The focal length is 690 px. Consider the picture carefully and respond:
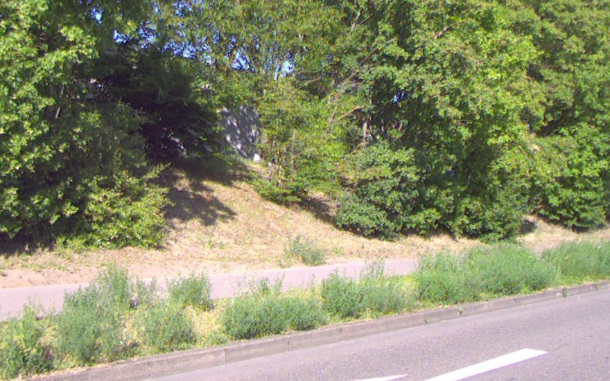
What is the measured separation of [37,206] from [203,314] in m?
4.18

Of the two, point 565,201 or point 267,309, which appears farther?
point 565,201

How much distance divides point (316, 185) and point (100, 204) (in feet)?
23.6

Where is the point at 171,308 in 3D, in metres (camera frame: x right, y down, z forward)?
(-1.57, 1.35, 8.02)

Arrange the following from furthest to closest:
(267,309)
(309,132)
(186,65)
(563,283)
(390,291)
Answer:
(309,132) → (186,65) → (563,283) → (390,291) → (267,309)

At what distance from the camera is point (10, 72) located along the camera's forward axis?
32.9ft

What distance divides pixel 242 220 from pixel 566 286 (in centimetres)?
669

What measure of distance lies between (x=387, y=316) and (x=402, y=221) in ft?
33.5

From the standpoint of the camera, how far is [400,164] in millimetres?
18783

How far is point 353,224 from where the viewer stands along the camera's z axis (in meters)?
19.3

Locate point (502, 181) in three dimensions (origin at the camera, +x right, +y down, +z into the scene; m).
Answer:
(5.73, -0.23, 22.44)

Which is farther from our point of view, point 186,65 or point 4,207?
point 186,65

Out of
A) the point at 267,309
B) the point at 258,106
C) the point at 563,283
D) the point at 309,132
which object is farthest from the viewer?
the point at 258,106

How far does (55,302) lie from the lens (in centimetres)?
827

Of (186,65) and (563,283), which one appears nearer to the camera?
(563,283)

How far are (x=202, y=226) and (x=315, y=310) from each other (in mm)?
7080

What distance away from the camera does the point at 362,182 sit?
64.8 ft

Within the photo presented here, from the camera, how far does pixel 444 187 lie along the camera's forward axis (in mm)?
21609

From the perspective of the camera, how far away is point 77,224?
477 inches

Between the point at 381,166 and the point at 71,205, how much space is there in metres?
8.56

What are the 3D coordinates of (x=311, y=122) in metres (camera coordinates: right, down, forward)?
(0.15, -2.08, 22.66)

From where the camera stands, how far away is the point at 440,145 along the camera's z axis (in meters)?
20.3

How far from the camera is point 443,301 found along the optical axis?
10834mm
